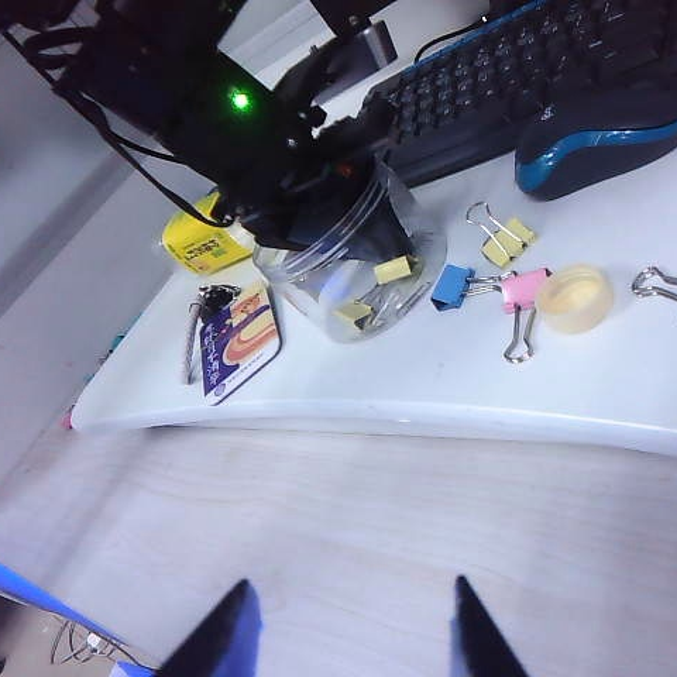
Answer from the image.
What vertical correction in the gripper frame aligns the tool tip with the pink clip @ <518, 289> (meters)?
Down: 0.062 meters
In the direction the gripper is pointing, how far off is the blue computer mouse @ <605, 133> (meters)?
About 0.264 meters
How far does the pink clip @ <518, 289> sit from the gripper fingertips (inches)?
About 9.1 inches
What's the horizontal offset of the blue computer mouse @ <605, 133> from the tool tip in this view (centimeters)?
Right: 9.6 centimeters
